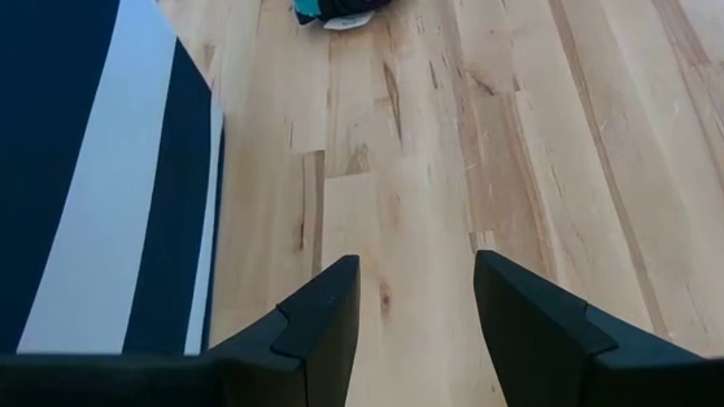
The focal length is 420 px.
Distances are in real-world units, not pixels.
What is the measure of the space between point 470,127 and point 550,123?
0.068 m

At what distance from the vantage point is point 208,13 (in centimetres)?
55.7

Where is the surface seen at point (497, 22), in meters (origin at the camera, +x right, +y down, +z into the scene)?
(0.138, -0.184, 0.419)

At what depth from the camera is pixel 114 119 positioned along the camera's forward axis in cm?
27.5

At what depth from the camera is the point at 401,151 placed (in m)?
0.380

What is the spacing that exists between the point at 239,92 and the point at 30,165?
0.932ft

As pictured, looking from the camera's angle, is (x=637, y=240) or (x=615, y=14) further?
(x=615, y=14)

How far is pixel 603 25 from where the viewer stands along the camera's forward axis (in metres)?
0.381

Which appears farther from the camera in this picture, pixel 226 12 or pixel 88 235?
pixel 226 12

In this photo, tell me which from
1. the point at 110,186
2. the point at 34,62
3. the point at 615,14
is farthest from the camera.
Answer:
the point at 615,14

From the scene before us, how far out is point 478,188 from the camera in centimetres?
34.2

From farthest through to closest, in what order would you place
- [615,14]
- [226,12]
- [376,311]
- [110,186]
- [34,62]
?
1. [226,12]
2. [615,14]
3. [376,311]
4. [110,186]
5. [34,62]

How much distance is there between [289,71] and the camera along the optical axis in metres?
0.466

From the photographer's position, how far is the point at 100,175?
0.834 ft

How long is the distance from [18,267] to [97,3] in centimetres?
17.9

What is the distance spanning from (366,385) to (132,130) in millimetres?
241

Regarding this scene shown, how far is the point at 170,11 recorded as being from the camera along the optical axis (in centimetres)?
58.3

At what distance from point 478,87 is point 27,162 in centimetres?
33.5

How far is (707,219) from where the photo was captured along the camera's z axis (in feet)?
0.919

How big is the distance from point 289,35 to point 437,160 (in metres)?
0.254

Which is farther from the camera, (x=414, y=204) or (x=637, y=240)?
(x=414, y=204)

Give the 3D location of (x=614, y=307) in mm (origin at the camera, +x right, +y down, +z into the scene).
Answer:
(172, 71, 276)

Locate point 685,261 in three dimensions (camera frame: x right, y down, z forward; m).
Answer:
(0.222, 0.040, 0.274)
